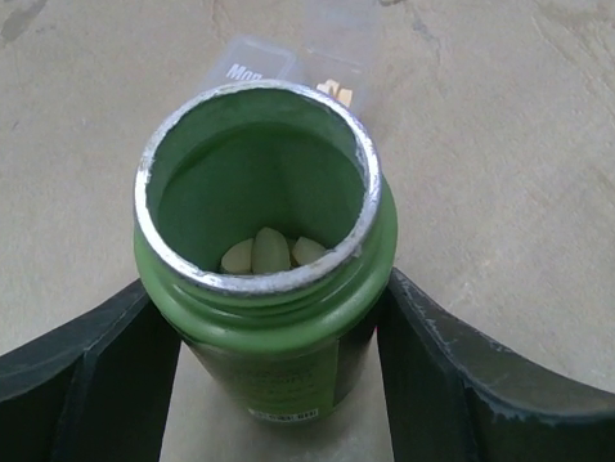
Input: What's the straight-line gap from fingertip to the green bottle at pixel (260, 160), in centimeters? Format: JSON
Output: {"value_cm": 3.9}
